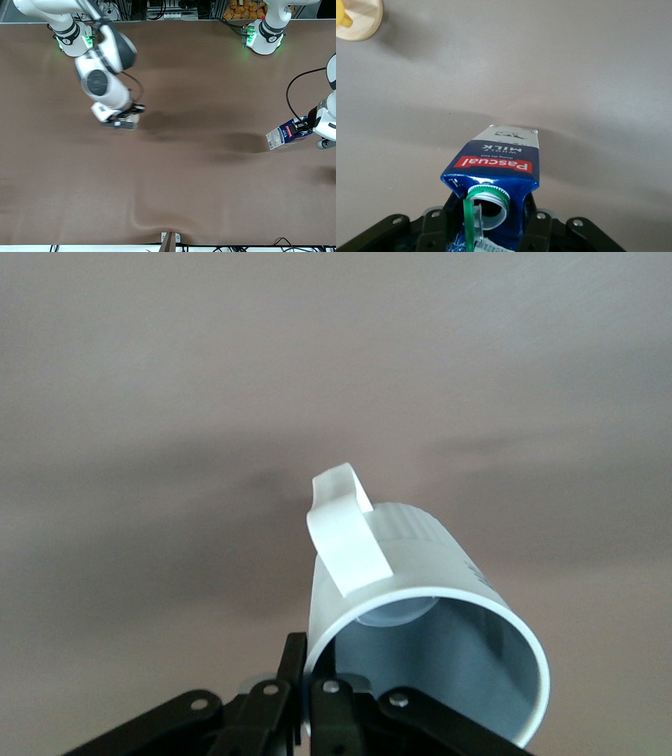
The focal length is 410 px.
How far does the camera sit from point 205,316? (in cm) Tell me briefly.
About 27.2 centimetres.
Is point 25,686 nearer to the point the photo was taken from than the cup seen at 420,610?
No
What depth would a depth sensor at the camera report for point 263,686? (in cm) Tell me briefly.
Roughly 11.7 centimetres from the viewpoint.
